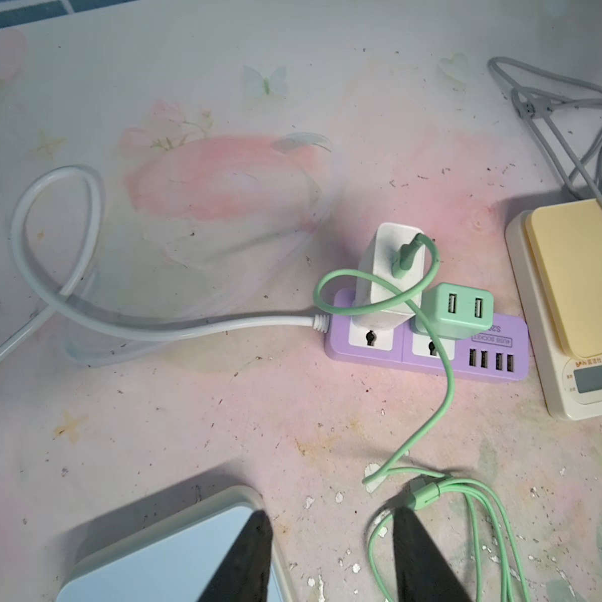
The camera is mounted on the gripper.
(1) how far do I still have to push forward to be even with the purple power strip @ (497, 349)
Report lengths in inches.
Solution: 6.5 in more.
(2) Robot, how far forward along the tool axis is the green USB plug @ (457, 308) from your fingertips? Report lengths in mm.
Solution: 137 mm ahead.
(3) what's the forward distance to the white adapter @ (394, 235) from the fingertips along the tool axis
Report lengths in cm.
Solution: Around 14.8 cm to go.
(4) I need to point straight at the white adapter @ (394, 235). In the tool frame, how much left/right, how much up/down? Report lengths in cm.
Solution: You'd move 3.9 cm right and 3.8 cm up.
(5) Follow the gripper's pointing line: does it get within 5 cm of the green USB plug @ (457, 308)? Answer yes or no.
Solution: no
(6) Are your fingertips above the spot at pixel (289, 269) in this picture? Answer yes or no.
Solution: No.
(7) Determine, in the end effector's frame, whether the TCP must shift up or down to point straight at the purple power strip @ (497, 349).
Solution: You'd move down.
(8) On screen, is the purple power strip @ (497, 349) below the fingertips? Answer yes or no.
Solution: No.
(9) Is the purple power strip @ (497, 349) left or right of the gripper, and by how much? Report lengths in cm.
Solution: Just about 13.1 cm right.
